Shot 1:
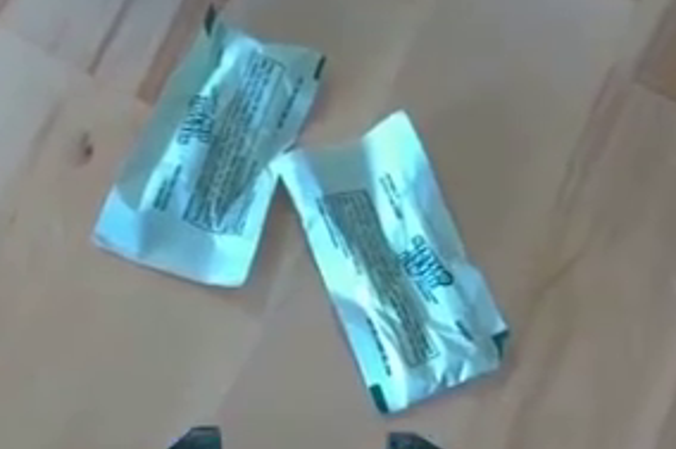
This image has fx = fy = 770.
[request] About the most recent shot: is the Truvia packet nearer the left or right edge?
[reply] Left.
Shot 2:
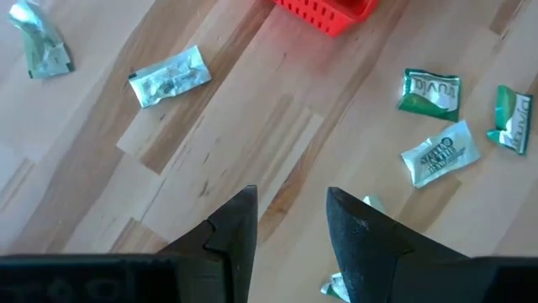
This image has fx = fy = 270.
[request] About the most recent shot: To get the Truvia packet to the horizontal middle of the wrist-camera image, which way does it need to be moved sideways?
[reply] Left.
